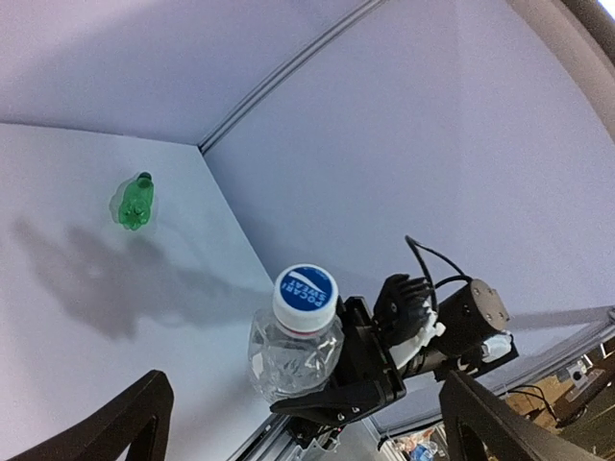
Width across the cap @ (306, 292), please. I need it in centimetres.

about 2.8 cm

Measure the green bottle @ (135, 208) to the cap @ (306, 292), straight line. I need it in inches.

about 19.4 in

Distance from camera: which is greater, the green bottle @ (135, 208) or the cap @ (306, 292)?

the green bottle

